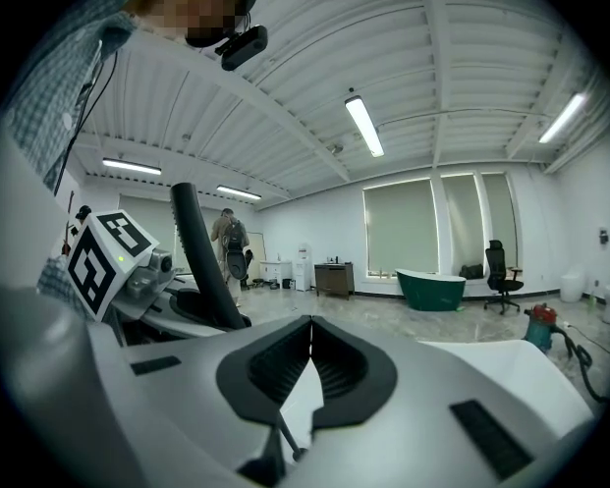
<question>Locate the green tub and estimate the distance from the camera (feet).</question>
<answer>(432,288), 6.1 feet</answer>
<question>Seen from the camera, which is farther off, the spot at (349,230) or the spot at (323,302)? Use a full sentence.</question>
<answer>When the spot at (349,230) and the spot at (323,302) are compared by camera distance, the farther is the spot at (349,230).</answer>
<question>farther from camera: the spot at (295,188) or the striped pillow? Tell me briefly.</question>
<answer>I don't see any striped pillow in this image.</answer>
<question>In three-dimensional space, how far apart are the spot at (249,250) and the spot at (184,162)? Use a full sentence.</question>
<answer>The straight-line distance between the spot at (249,250) and the spot at (184,162) is 8.7 feet.</answer>
